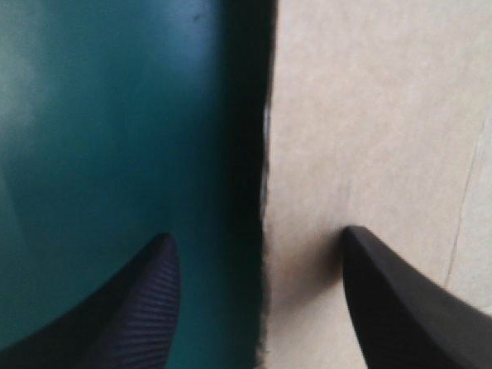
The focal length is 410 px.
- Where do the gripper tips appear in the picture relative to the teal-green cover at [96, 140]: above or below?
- below
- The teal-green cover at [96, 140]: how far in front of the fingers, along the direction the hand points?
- around 16 millimetres
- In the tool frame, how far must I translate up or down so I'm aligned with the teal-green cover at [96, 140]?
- up 32 millimetres
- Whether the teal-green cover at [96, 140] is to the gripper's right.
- nope
